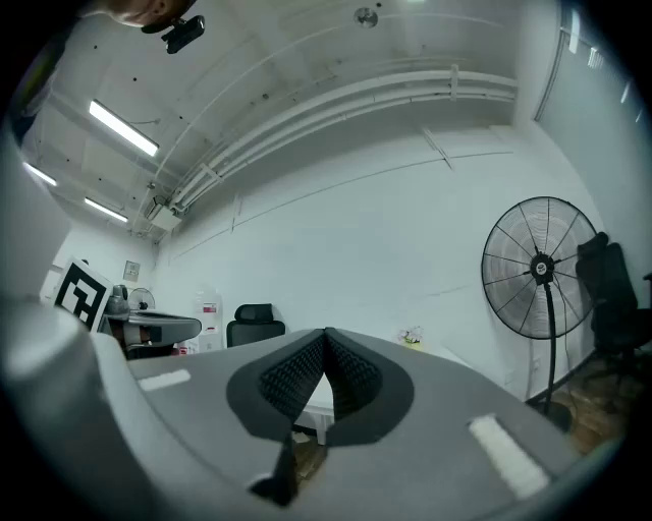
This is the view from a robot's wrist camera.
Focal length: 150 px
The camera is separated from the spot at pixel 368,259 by 1.1 m.
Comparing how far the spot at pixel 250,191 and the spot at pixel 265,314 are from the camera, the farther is the spot at pixel 250,191.
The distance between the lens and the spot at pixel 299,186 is 1.5 m.
